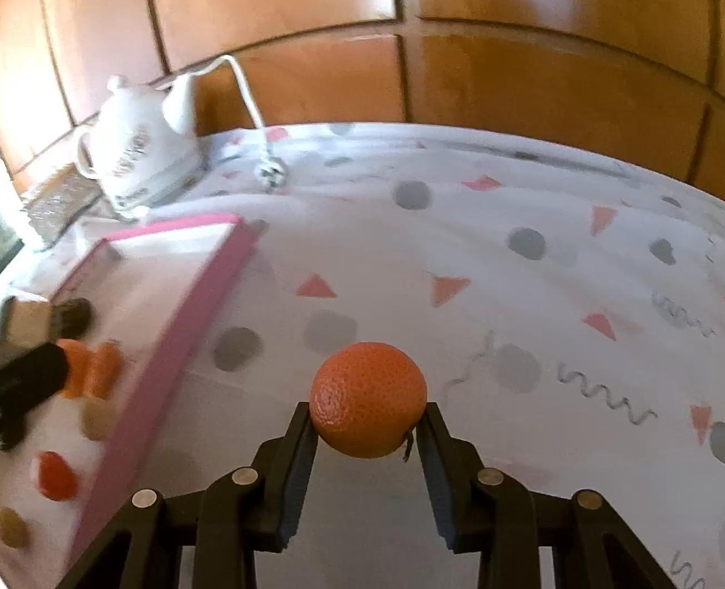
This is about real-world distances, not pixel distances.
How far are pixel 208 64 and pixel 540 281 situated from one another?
0.51m

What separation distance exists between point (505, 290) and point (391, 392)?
0.14m

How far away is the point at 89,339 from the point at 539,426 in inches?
12.27

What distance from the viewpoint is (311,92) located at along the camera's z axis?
15.31 inches

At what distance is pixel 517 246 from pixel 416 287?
0.09 meters

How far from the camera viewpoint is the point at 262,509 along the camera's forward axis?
0.214 ft

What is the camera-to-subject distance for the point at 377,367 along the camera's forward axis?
0.10 m

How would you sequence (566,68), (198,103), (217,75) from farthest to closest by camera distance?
1. (198,103)
2. (217,75)
3. (566,68)

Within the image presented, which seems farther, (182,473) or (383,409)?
(182,473)

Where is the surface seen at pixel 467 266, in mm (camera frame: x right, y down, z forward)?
(70, -20, 224)

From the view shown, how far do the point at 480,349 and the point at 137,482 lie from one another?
0.20m

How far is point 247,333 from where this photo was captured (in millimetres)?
193

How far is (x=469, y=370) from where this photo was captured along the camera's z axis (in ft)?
0.55

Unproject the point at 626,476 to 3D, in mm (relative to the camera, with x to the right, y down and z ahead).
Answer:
(127, 84, 109)

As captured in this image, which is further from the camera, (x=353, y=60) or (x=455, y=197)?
(x=353, y=60)

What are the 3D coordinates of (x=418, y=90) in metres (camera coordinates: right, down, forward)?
(0.066, -0.245, 0.354)

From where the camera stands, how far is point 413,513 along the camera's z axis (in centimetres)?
11.6

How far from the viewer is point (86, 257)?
0.26m

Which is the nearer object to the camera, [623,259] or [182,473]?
[182,473]

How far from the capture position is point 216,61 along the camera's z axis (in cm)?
35.4

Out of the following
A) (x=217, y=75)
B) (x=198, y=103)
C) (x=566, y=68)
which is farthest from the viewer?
(x=198, y=103)

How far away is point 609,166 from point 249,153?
455mm

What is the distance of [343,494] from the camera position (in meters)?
0.12
